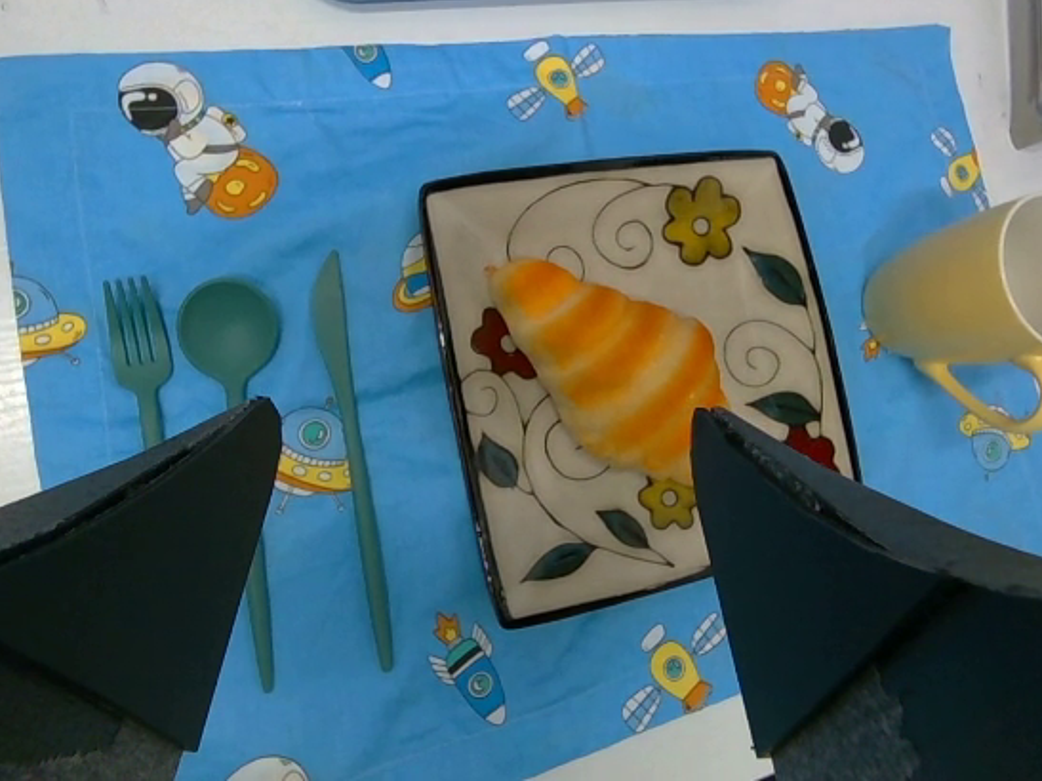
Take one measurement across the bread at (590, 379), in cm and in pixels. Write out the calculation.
Real size ≈ 7.0 cm
Edge pixels: (569, 435), (625, 293)
Size in the image = sqrt((625 - 569)^2 + (435 - 293)^2) = 153 px
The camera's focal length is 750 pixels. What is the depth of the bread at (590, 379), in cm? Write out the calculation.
Depth = focal length * real size / size in the image = 750 * 7.0 / 153 = 34.3 cm
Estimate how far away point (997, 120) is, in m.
0.498
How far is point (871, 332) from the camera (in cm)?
43.7
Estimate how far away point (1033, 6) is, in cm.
52.5
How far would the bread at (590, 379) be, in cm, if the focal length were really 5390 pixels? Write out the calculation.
Depth = focal length * real size / size in the image = 5390 * 7.0 / 153 = 246.6 cm
